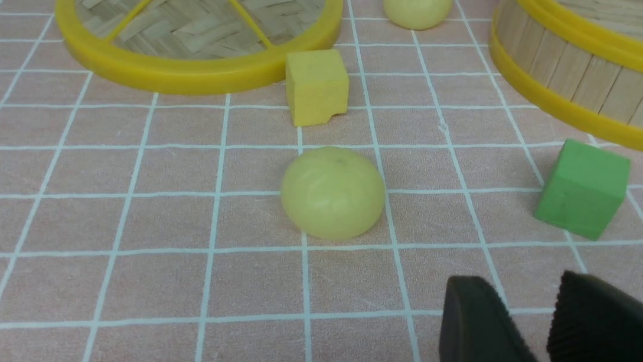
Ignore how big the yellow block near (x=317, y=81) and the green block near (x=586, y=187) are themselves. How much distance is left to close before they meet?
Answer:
~5.0 inches
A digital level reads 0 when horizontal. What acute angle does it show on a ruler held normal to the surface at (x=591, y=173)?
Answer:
~84°
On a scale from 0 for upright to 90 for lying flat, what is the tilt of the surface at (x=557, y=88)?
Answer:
~3°
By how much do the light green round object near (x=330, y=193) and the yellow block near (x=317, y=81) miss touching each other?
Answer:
~2.4 inches
